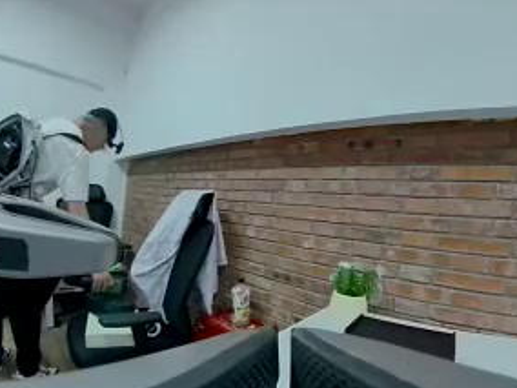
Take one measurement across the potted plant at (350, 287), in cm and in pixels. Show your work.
Actual size ≈ 16.4 cm
Edges: (332, 286), (380, 291)
Apparent size = √((380 − 332)² + (291 − 286)²) = 48 px
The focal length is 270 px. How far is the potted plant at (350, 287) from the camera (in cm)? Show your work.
Depth = focal length × actual size ÷ apparent size = 270 × 16.4 ÷ 48 = 92.2 cm
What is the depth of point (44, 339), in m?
1.517
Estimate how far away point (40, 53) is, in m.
1.933
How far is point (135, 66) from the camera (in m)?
2.451
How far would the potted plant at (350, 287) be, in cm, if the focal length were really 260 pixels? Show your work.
Depth = focal length × actual size ÷ apparent size = 260 × 16.4 ÷ 48 = 88.8 cm
